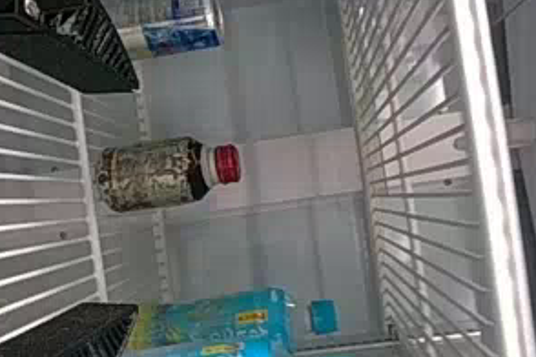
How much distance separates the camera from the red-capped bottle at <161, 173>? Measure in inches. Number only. 14.1
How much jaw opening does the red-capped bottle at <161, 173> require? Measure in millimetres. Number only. 59
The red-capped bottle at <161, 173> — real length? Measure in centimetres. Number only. 13.2
